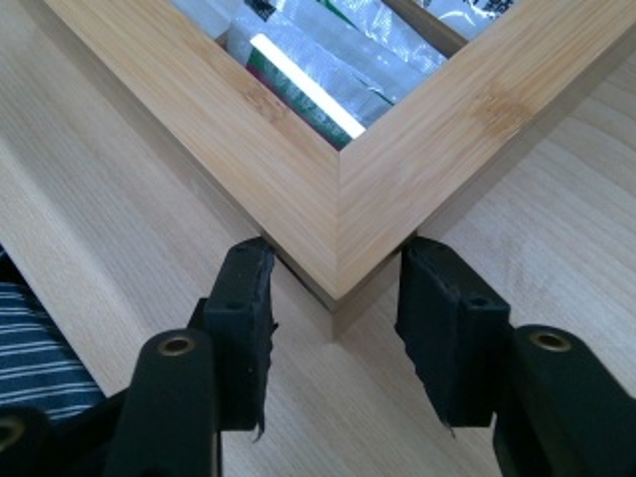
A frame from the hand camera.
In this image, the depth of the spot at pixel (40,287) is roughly 17.8 cm.
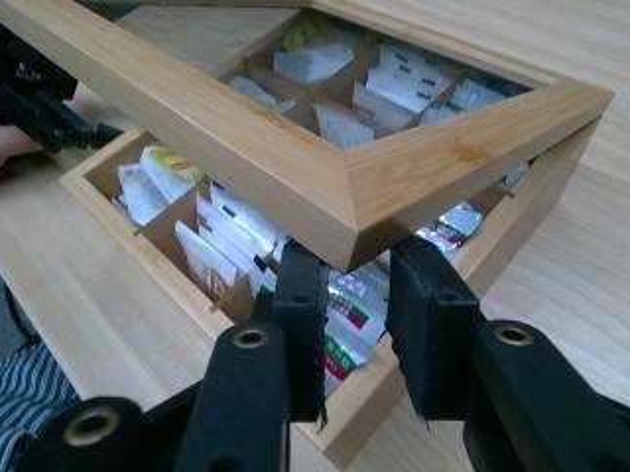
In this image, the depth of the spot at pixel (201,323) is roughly 19.5 cm.
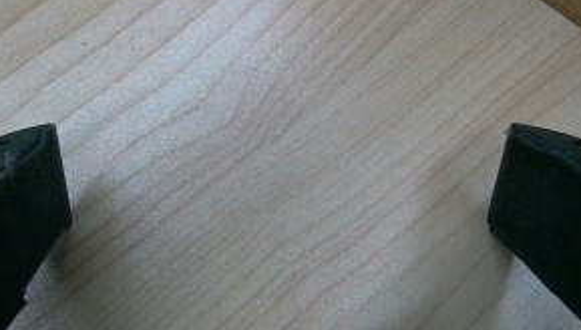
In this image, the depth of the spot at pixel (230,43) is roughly 10.8 cm.
